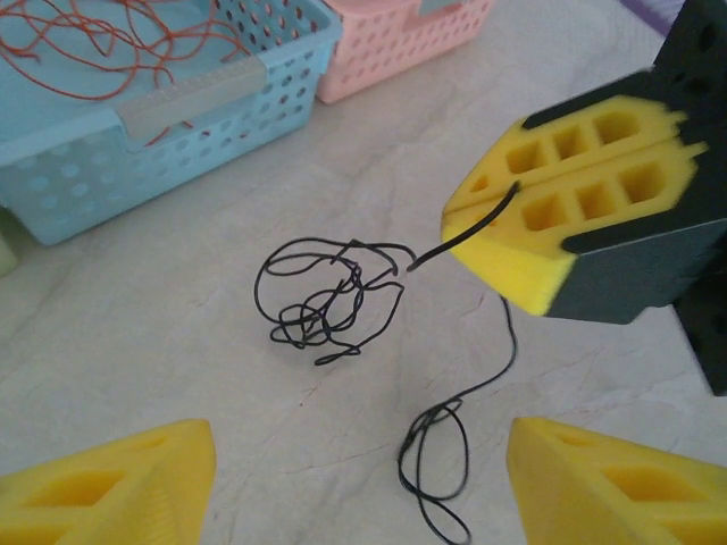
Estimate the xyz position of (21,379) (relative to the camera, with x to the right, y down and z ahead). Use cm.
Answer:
(-16.5, 5.2, 21.7)

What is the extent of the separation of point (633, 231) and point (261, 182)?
24.1cm

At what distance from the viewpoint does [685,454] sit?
0.274 meters

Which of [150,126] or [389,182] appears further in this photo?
[389,182]

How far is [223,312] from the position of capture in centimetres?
25.4

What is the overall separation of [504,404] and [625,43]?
0.453m

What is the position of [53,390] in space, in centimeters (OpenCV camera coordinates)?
(-15.0, 5.7, 21.8)

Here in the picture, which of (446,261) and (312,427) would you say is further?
(446,261)

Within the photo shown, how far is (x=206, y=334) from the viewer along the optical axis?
0.808 ft

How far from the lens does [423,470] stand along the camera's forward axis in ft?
0.779

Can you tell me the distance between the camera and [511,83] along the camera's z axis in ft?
1.345

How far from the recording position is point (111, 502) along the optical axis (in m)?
0.060

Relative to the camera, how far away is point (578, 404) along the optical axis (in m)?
0.274

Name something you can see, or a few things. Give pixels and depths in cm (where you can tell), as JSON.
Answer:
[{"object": "black cable", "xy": [329, 298]}, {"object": "blue basket", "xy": [169, 170], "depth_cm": 26.3}]

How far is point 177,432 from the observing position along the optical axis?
8.2cm

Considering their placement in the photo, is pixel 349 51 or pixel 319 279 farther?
pixel 349 51

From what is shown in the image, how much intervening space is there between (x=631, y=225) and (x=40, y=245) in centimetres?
28.3

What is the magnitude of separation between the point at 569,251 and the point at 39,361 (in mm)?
246
